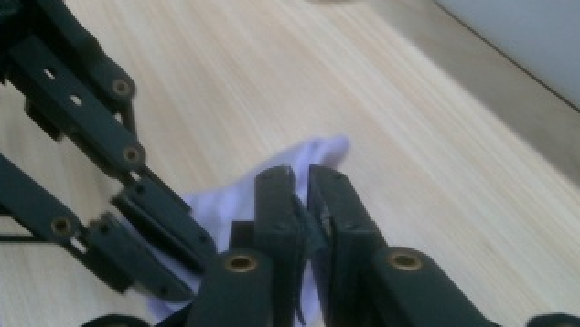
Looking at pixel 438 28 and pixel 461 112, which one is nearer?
pixel 461 112

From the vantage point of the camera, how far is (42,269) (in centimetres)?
16.7

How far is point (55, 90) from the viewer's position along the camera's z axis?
117 mm

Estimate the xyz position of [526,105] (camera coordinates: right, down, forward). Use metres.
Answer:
(0.111, -0.028, 0.196)

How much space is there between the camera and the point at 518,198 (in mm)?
172

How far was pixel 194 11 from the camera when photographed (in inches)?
9.77

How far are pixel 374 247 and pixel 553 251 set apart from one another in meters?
0.127

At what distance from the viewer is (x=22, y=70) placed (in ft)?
0.369

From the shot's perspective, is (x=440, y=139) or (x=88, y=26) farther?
(x=88, y=26)

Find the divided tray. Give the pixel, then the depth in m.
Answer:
(551, 35), 0.174 m

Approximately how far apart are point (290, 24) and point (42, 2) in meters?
0.147

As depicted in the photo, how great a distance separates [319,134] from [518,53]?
0.100m

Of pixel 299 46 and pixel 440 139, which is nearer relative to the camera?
pixel 440 139

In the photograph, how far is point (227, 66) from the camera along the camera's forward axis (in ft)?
0.729

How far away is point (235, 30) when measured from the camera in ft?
0.776

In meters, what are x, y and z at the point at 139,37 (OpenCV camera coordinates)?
(-0.092, -0.078, 0.239)

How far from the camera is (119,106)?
0.132 m

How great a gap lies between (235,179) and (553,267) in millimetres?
133
